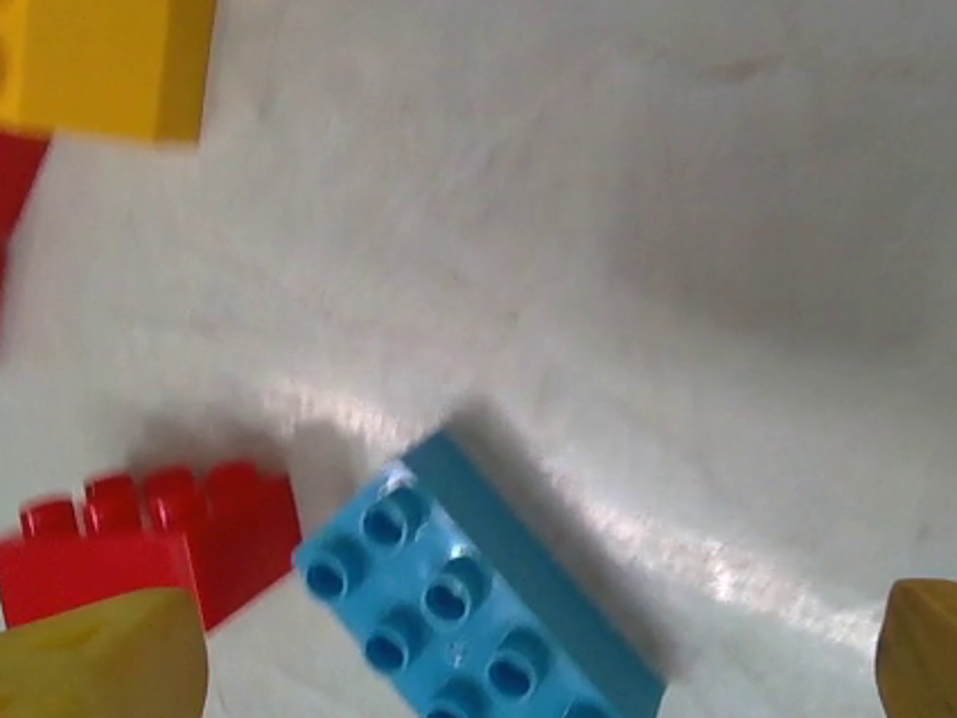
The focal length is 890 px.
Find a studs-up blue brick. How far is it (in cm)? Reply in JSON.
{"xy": [479, 662], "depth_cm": 15.0}
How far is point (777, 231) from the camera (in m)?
0.143
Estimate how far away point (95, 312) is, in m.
0.191
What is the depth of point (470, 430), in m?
0.166
